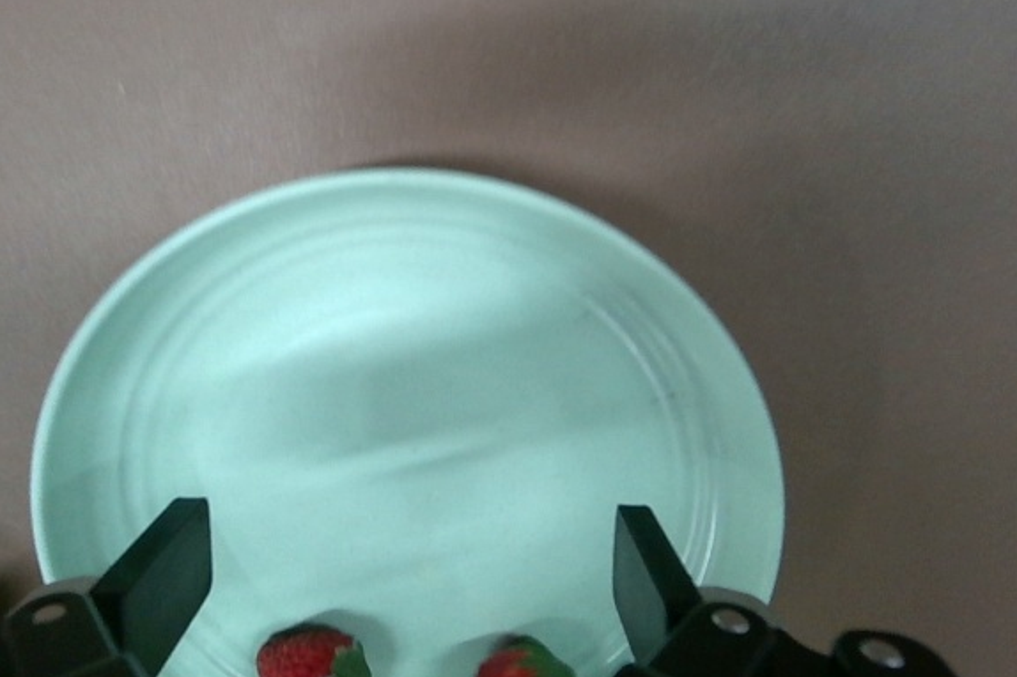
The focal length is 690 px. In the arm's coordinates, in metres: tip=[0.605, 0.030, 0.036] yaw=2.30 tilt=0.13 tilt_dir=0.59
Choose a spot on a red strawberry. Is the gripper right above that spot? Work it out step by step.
Red strawberry: pixel (312, 661)
Where the gripper would land: (423, 472)
Gap right in the picture ≈ -0.033 m
Gap up in the picture ≈ -0.055 m
Picture right, in the arm's axes = (cos(yaw), sin(yaw)) = (cos(2.30), sin(2.30)) = (-0.666, 0.746)
Picture up, in the arm's axes = (-sin(yaw), cos(yaw)) = (-0.746, -0.666)
Move = gap right * picture right + gap up * picture up = -0.033 * (-0.666, 0.746) + (-0.055) * (-0.746, -0.666) = (0.063, 0.012) m
Goal = tip + move = (0.605, 0.030) + (0.063, 0.012) = (0.668, 0.042) m
Length of the move = sqrt(0.063^2 + 0.012^2) = 0.064 m
Lined up (within 0.02 m)? 0.064 >= 0.02, so no
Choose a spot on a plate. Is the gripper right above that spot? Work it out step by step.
Plate: pixel (413, 378)
Where the gripper would land: (423, 472)
Gap right in the picture ≈ -0.002 m
Gap up in the picture ≈ 0.030 m
Picture right, in the arm's axes = (cos(yaw), sin(yaw)) = (cos(2.30), sin(2.30)) = (-0.666, 0.746)
Picture up, in the arm's axes = (-sin(yaw), cos(yaw)) = (-0.746, -0.666)
Move = gap right * picture right + gap up * picture up = -0.002 * (-0.666, 0.746) + 0.030 * (-0.746, -0.666) = (-0.021, -0.021) m
Goal = tip + move = (0.605, 0.030) + (-0.021, -0.021) = (0.584, 0.009) m
Length of the move = sqrt((-0.021)^2 + (-0.021)^2) = 0.030 m
Lined up (within 0.02 m)? 0.030 >= 0.02, so no
